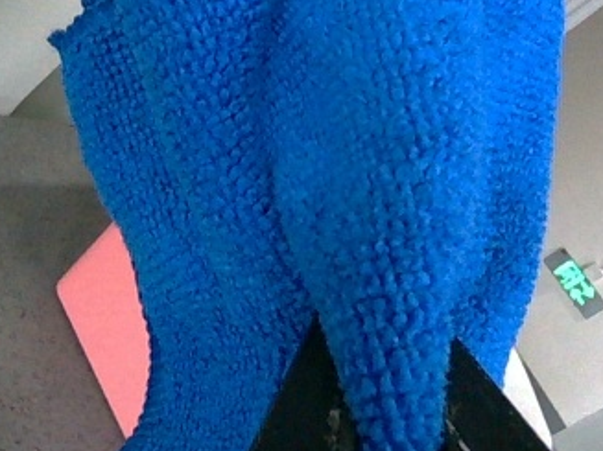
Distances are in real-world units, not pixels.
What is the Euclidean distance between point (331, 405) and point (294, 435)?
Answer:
~0.5 cm
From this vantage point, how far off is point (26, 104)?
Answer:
64.5 cm.
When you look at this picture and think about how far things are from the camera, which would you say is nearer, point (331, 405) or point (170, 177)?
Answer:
Point (331, 405).
